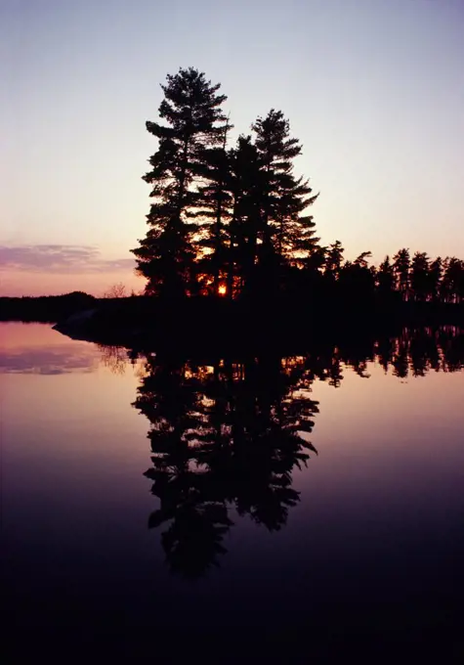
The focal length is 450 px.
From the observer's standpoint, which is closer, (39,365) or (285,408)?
(285,408)

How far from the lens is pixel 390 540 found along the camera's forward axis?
451 cm

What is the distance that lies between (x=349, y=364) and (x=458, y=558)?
1448cm

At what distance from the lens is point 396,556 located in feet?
13.8

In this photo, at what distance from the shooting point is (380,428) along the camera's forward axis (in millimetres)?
8828

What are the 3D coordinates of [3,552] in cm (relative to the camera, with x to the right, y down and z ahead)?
(-214, 205, 422)

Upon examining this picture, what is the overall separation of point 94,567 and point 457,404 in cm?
972

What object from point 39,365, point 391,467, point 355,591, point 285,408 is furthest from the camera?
point 39,365

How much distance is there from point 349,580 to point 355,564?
0.82 feet

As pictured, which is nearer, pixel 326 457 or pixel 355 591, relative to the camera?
pixel 355 591

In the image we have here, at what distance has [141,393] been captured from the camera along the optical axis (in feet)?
38.8

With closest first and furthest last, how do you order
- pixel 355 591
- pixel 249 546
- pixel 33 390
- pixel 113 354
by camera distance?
pixel 355 591
pixel 249 546
pixel 33 390
pixel 113 354

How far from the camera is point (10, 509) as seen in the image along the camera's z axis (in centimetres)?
513

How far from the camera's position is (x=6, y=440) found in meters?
7.79

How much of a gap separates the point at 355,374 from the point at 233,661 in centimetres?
1345

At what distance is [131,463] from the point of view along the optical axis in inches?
264

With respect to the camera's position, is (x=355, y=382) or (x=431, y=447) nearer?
(x=431, y=447)

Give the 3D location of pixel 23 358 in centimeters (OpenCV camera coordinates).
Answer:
(-914, 114, 1983)

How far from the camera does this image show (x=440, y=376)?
15391 millimetres

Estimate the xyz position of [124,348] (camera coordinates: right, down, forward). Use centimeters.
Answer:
(-563, 84, 2364)

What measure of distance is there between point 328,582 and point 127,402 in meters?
7.85

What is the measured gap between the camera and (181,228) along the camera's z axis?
103 ft

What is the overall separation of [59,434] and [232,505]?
14.2ft
